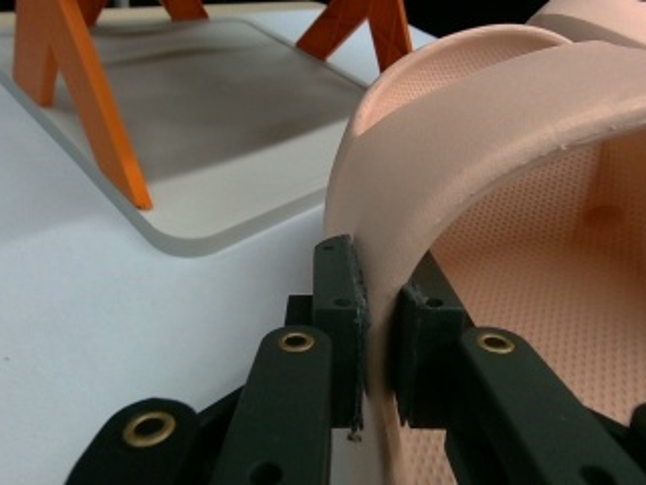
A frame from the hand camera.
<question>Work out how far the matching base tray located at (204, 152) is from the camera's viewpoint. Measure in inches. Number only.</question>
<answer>10.0</answer>
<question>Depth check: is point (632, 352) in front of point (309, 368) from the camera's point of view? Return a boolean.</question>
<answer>False</answer>
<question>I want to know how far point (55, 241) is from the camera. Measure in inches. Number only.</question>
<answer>7.7</answer>
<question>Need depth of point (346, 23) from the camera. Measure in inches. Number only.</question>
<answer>14.3</answer>
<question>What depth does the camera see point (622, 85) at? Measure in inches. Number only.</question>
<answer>3.0</answer>
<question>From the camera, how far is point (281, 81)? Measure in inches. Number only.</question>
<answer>13.8</answer>
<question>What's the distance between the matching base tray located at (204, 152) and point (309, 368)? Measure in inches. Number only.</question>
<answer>8.4</answer>
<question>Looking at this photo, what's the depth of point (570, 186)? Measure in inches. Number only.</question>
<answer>7.0</answer>
